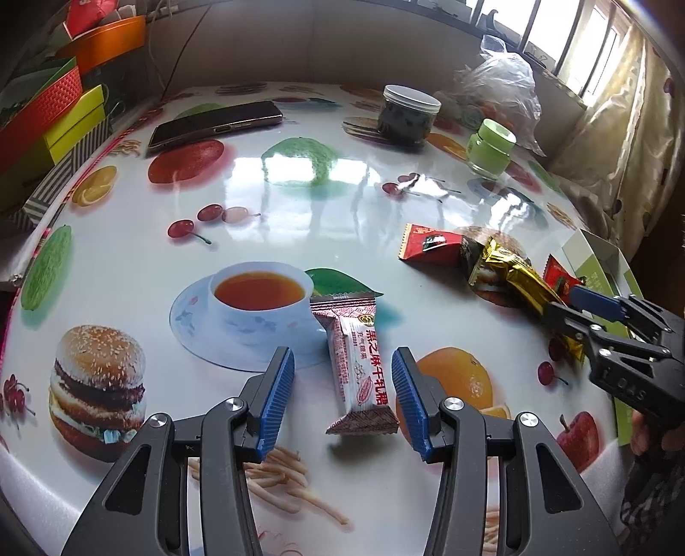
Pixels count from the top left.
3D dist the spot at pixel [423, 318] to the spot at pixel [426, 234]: 7 centimetres
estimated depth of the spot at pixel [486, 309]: 16 centimetres
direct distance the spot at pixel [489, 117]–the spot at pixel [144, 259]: 55 centimetres
